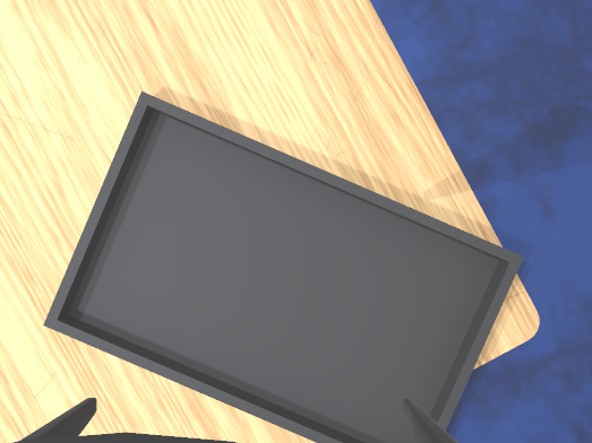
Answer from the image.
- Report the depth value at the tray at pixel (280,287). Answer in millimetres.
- Roughly 252 mm
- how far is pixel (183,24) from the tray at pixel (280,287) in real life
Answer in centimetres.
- Roughly 16.6 cm
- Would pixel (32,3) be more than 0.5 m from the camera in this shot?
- No
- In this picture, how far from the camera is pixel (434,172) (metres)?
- Roughly 0.255 m
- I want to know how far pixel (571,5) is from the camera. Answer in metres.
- Roughly 0.255 m
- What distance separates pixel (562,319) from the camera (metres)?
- Roughly 0.257 m
